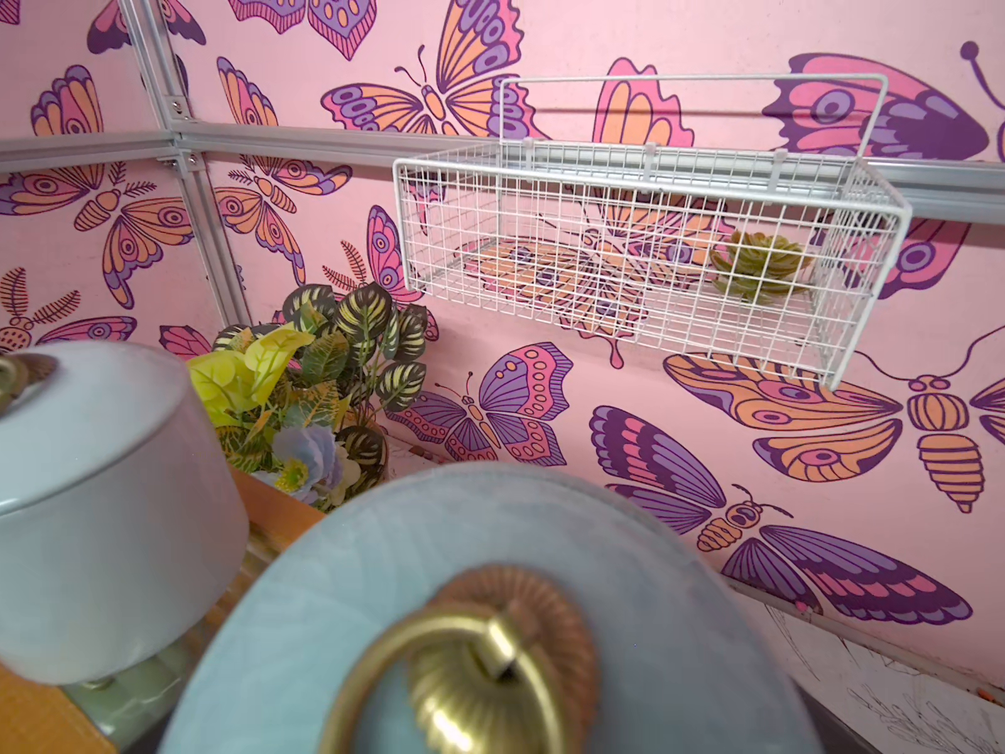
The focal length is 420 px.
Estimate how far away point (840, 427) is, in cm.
38.9
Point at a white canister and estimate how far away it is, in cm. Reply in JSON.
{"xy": [73, 516], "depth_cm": 10.6}
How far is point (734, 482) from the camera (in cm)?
45.8
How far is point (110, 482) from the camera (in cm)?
11.0
